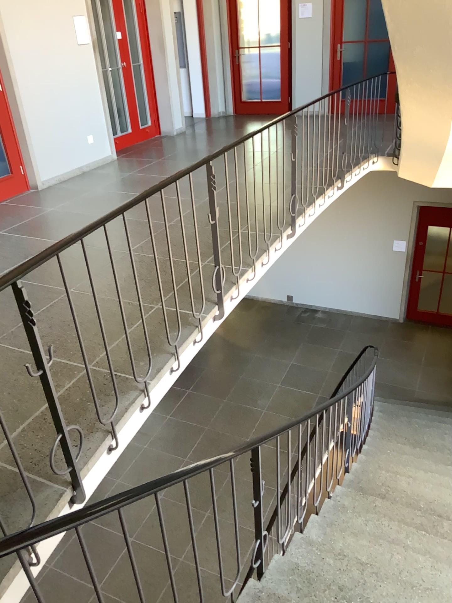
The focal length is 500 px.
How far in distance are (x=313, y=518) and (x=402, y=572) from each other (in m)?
0.61

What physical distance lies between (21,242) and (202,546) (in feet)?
10.4

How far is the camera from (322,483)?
11.5 feet

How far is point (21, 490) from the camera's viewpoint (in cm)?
195

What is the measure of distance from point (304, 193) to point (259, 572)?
3.06m

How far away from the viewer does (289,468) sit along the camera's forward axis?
8.98 feet

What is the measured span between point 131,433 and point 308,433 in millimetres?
1190

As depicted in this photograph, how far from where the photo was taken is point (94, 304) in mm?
1876

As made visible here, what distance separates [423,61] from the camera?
9.17 ft

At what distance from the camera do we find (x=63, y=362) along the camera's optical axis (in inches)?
95.7

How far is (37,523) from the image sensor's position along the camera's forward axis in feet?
5.43

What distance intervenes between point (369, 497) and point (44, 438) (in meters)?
2.66

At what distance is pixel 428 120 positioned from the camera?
11.9 ft

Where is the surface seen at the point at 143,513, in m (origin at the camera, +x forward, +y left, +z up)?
(1.67, 0.27, -0.73)

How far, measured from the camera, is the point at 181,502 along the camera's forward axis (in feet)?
5.97

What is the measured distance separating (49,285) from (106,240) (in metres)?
1.27

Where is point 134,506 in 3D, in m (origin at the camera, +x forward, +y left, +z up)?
(1.66, 0.30, -0.70)

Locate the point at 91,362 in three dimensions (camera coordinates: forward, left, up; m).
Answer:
(2.46, 0.66, -0.33)
